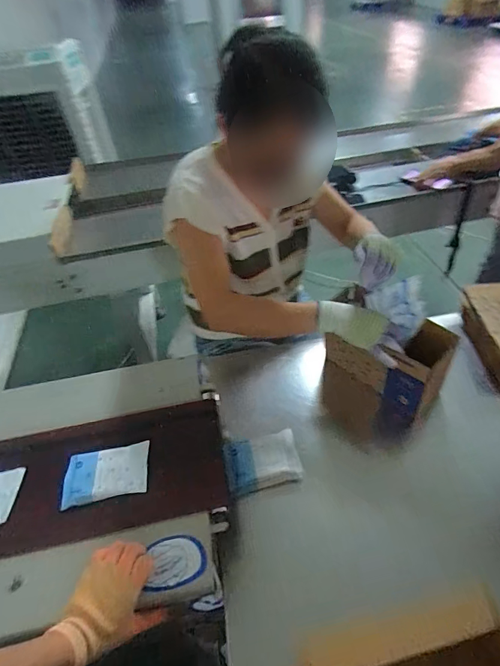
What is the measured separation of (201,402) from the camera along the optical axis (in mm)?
762

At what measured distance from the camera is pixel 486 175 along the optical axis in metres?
1.097

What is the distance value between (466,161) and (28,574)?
4.479ft

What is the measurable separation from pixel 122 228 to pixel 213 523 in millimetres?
916

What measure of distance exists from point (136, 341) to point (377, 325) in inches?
43.57

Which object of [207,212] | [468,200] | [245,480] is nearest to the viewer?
[245,480]

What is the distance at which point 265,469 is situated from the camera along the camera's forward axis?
2.339 ft

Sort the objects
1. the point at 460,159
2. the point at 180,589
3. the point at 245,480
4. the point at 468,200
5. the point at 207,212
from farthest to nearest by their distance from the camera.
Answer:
the point at 468,200 > the point at 460,159 > the point at 207,212 > the point at 245,480 > the point at 180,589

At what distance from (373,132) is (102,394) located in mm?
1465

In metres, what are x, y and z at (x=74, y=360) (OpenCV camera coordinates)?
(-0.731, 0.108, 1.692)

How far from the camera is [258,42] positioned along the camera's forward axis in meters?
0.605

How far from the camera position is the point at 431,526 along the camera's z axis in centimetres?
88.5

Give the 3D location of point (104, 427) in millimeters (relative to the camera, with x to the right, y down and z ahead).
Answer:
(-271, 174, 761)

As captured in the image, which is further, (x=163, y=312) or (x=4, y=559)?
(x=163, y=312)

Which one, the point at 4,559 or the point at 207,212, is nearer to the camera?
the point at 4,559

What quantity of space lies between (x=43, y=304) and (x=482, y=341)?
49.89 inches

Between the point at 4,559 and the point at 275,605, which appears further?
the point at 275,605

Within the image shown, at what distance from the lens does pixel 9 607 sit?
563 mm

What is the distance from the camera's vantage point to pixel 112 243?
1.152 m

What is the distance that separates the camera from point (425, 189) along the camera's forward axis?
45.71 inches

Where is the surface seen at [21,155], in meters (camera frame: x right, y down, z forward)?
(-1.073, -0.842, 1.839)

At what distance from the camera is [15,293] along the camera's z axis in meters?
1.254

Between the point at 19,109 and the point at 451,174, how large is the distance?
177.0 cm
